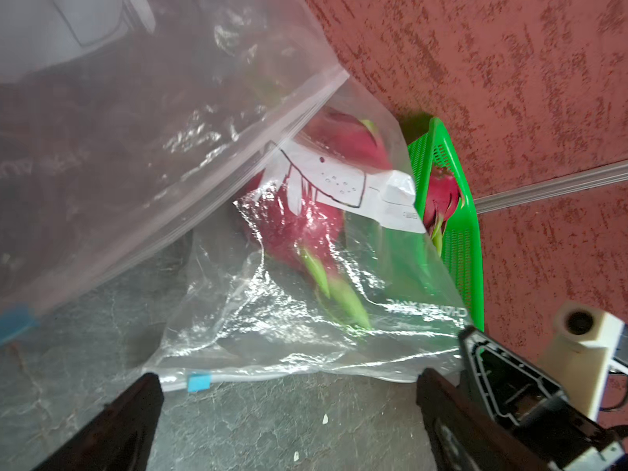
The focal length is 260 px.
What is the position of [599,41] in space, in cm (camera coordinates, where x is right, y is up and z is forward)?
(40.6, 26.0, 41.9)

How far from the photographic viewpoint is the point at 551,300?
2.320 ft

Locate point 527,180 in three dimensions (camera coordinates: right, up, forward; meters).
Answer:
(0.556, 0.137, 0.753)

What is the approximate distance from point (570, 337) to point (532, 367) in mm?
58

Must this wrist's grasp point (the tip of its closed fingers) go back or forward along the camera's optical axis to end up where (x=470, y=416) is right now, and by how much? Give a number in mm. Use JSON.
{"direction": "back", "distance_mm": 20}

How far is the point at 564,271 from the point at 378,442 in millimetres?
660

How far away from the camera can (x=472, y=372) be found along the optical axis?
0.227 meters

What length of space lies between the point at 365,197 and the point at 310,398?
198 millimetres

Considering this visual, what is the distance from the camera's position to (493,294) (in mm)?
784

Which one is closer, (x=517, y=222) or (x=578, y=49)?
(x=578, y=49)

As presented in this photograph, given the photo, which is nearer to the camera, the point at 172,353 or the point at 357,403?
the point at 172,353

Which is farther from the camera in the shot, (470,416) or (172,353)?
(172,353)

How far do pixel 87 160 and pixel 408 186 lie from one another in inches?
9.34

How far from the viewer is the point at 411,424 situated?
1.388ft

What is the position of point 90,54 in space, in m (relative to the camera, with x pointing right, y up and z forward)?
(-0.156, 0.118, 0.169)

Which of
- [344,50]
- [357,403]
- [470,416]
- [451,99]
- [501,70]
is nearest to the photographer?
[470,416]

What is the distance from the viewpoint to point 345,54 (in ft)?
1.424

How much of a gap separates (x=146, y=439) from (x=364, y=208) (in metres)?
0.178

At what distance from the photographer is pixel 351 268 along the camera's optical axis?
8.35 inches

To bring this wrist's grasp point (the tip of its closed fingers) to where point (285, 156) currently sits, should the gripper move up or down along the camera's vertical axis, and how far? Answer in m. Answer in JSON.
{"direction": "up", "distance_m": 0.102}

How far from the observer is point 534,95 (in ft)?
1.650

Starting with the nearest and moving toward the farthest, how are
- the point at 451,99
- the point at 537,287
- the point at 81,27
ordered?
the point at 81,27 → the point at 451,99 → the point at 537,287

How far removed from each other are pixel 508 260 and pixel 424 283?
0.713 meters

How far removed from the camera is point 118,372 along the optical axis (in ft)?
0.494

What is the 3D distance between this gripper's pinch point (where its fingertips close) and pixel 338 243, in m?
0.123

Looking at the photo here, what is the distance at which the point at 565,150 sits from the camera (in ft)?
2.103

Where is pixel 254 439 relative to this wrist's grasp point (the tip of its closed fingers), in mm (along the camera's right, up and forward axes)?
(-40, -107, 119)
